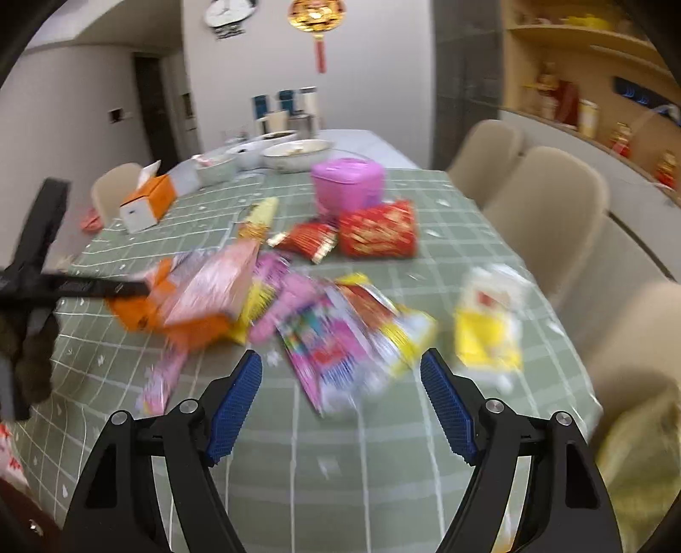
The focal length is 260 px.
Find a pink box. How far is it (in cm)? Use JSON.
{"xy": [351, 185], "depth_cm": 29.5}
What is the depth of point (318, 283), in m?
0.290
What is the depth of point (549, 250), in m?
0.612
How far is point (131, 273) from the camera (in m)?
0.334
